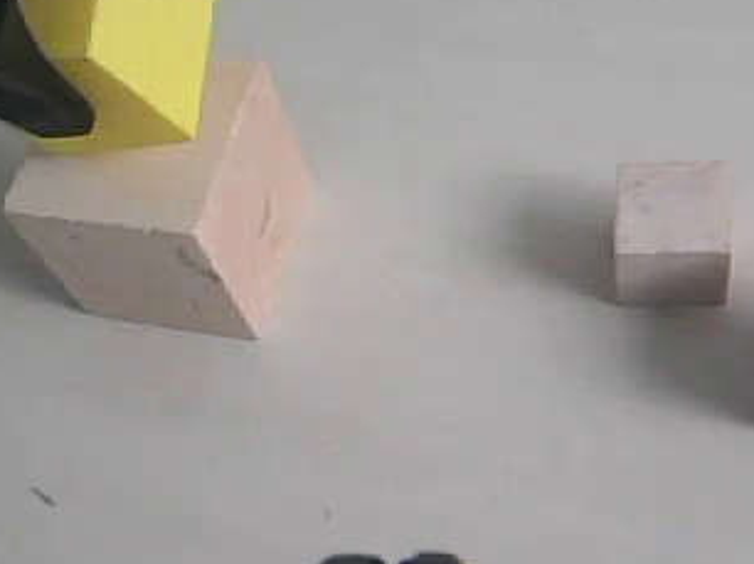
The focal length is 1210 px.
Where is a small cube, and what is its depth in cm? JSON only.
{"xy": [671, 230], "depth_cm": 43.3}
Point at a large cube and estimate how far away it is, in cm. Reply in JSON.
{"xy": [163, 220], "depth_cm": 42.8}
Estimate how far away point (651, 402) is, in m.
0.444
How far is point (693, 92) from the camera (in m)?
0.507
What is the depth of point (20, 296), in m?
0.529
